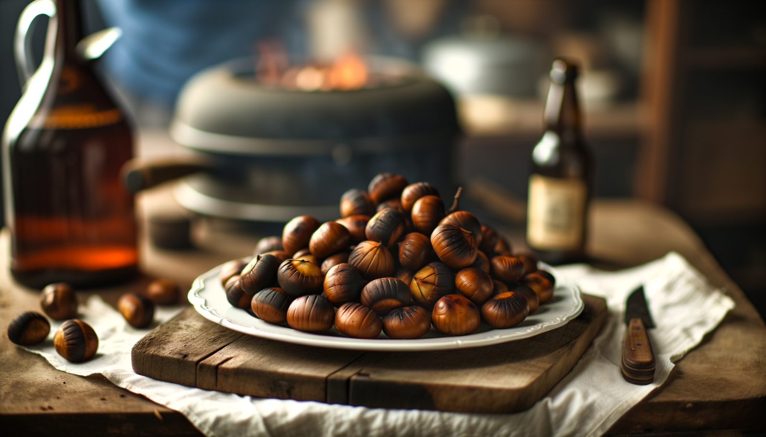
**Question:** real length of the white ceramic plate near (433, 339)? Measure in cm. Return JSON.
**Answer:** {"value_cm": 27.6}

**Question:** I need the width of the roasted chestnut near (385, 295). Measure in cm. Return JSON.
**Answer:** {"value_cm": 3.4}

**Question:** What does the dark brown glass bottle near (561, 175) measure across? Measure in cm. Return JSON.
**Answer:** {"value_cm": 5.7}

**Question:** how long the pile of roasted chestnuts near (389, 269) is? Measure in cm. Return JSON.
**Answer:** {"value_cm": 23.9}

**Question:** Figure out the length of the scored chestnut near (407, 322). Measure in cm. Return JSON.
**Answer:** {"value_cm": 3.3}

